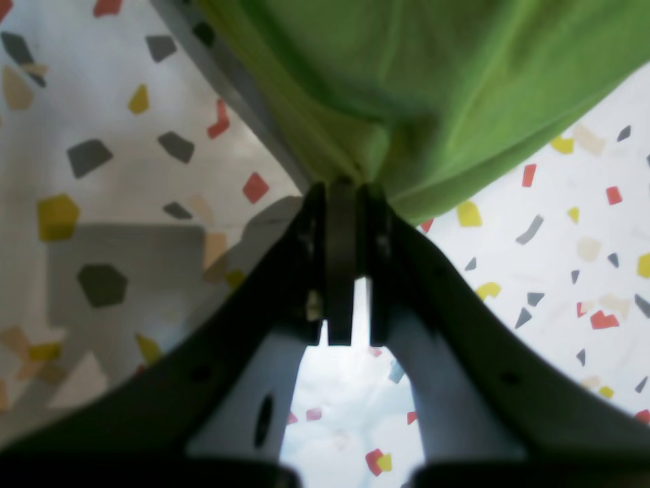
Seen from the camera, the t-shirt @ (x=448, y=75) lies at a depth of 11.5 cm.
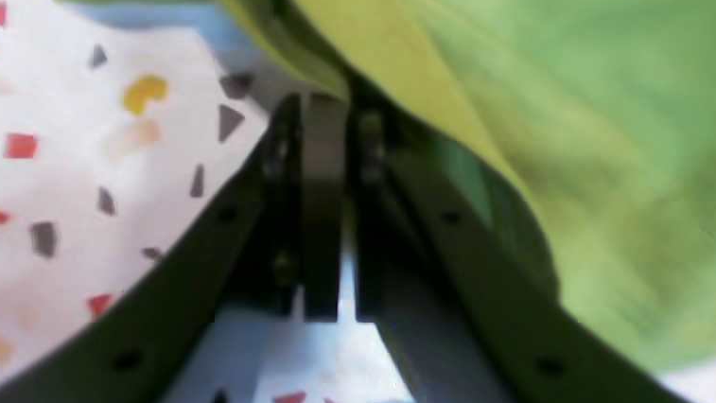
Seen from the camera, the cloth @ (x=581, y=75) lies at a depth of 13.0 cm.
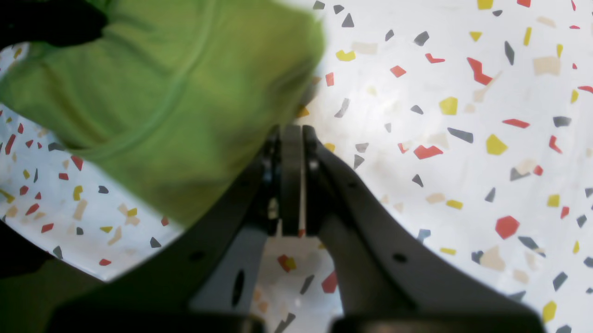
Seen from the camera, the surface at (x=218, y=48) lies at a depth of 18.8 cm.
